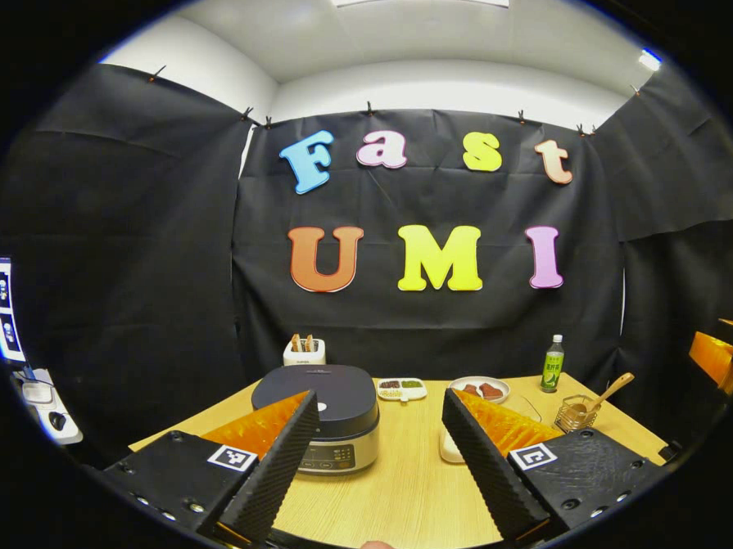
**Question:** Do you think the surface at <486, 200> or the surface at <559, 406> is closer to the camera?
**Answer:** the surface at <559, 406>

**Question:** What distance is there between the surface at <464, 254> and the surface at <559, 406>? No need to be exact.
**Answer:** 73 cm

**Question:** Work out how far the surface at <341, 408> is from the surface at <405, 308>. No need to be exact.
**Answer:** 70 cm

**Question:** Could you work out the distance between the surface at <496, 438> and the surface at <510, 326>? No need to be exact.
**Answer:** 101 cm

